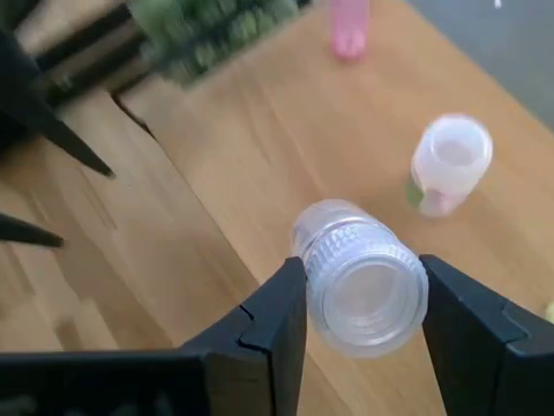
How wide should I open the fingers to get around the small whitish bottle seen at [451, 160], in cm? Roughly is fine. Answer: 3 centimeters
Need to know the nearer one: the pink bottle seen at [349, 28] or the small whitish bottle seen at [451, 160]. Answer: the small whitish bottle
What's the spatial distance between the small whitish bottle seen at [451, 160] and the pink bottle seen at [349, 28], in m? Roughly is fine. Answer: 0.12 meters
